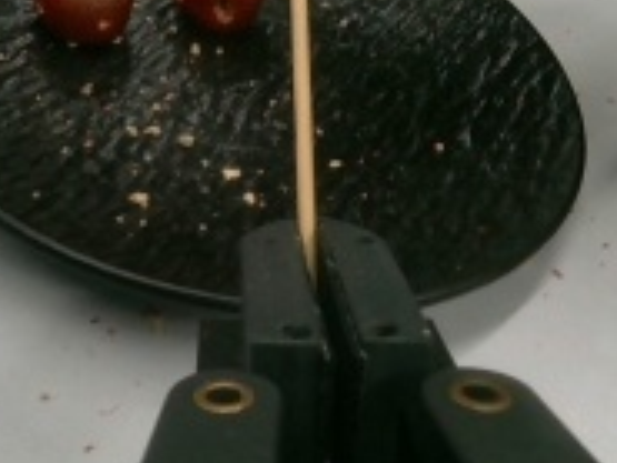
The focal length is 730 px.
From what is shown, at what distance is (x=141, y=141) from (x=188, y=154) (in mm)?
13

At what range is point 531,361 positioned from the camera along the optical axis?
0.190 meters

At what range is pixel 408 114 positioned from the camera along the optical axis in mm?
230

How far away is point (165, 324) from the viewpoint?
0.167 m

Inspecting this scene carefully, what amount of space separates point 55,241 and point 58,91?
0.215 ft

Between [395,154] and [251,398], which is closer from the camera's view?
[251,398]

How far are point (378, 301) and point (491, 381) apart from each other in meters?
0.016

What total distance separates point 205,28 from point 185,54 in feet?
0.049

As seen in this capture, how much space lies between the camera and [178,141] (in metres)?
0.195

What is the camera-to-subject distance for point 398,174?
0.208 m

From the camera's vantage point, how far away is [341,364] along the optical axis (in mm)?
83

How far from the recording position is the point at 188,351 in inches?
6.45

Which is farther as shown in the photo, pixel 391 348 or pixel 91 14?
pixel 91 14

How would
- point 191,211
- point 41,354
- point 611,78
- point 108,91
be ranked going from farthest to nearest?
point 611,78, point 108,91, point 191,211, point 41,354

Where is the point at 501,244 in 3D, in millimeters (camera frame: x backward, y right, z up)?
(-185, 47, -3)

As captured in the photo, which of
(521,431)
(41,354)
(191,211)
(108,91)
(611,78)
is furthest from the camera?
(611,78)

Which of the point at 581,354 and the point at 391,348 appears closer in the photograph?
the point at 391,348

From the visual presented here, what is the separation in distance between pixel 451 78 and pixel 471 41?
0.020 metres

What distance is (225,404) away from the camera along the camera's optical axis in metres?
0.073

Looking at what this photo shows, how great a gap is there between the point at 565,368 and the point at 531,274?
3.0 cm

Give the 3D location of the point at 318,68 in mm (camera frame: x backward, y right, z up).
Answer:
(-238, 2, 53)

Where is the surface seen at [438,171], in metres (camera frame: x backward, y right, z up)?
(-0.212, 0.036, 0.017)

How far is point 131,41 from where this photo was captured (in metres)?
0.221
